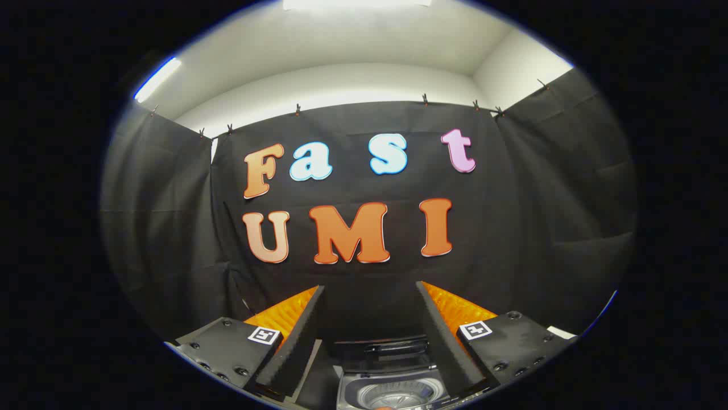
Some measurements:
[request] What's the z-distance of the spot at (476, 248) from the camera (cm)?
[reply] Depth: 85.0 centimeters.
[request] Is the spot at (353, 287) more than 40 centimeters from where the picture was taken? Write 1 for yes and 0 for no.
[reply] 1
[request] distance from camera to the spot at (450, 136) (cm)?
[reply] Somewhere near 92.3 centimeters.
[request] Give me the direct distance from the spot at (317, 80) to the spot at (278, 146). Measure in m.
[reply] Best guess: 0.774 meters.
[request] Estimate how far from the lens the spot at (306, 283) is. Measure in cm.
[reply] Roughly 93.0 centimeters.
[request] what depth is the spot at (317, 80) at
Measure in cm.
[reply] Somewhere near 108.9 centimeters.
